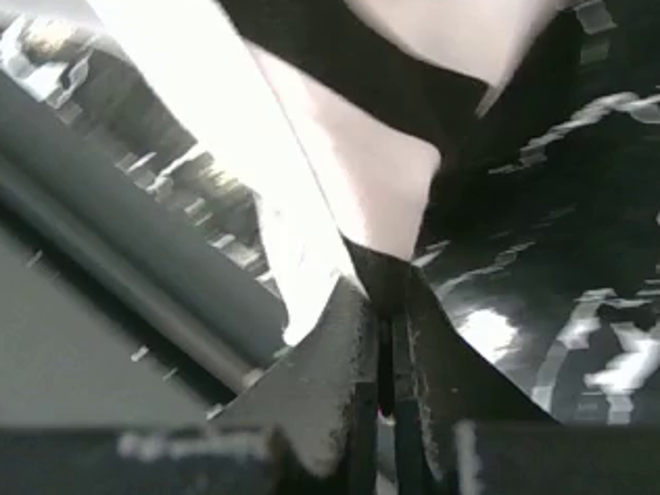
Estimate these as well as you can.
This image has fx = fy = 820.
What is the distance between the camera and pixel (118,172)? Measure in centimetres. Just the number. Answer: 20.3
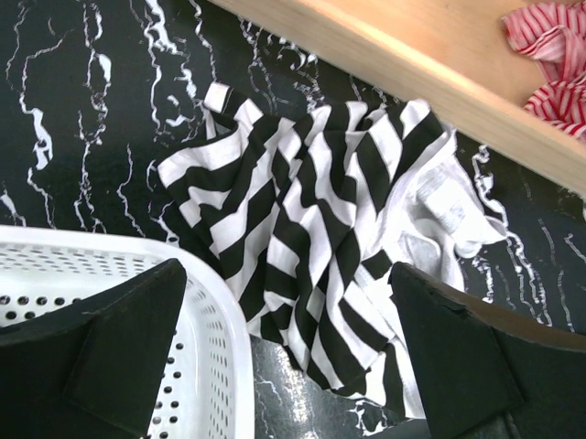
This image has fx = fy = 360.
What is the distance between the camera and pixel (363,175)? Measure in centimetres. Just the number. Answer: 27.2
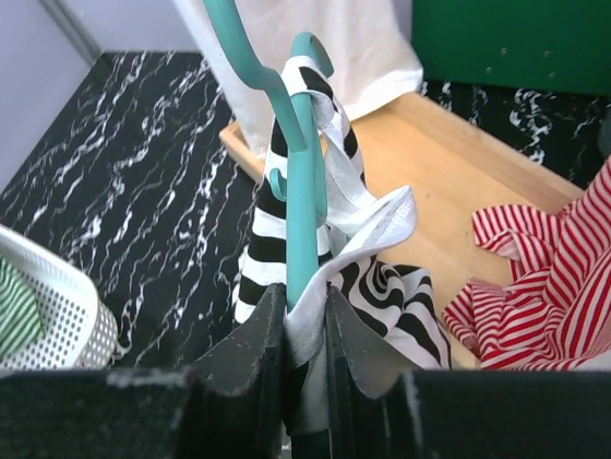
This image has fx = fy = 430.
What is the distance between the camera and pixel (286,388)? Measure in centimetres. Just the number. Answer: 11.3
